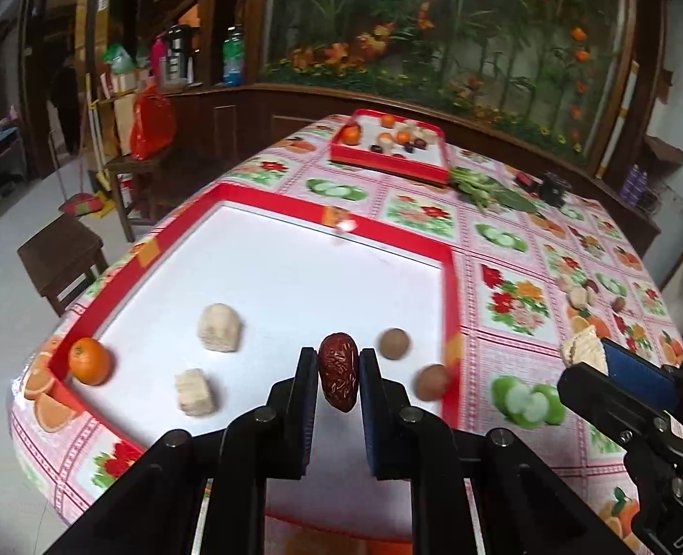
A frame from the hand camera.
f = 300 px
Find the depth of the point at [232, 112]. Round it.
around 42 in

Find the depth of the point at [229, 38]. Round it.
around 34 in

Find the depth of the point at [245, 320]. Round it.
around 7 in

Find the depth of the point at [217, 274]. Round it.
around 8 in

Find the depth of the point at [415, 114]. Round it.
around 39 in

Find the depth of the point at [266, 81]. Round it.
around 41 in

